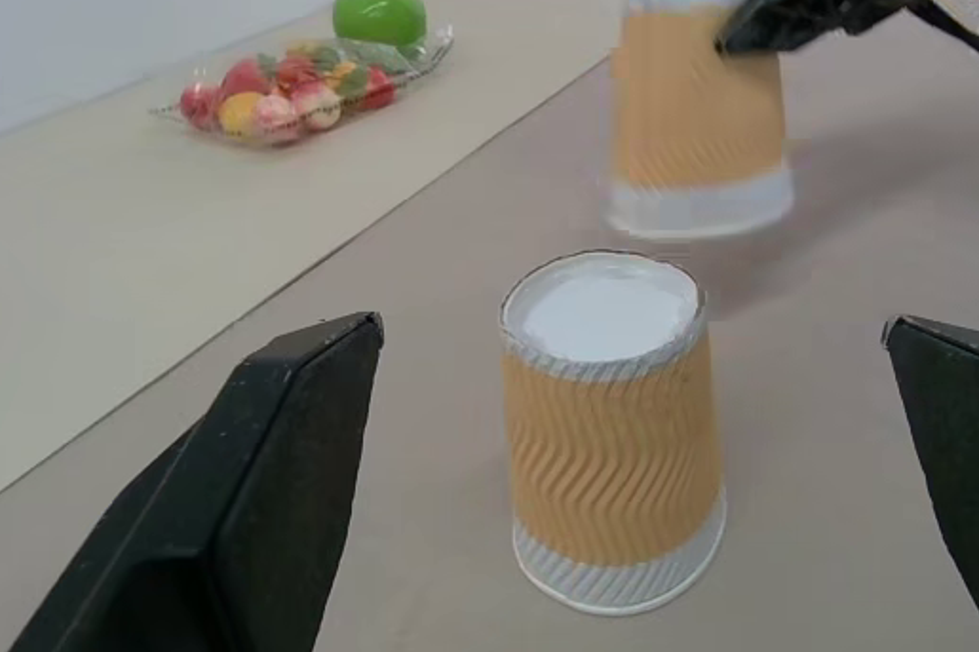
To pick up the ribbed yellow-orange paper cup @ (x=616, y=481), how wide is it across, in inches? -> 2.2 in.
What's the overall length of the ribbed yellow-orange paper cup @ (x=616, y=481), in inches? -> 4.1 in.
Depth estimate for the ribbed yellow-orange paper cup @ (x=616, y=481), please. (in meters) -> 0.193 m.
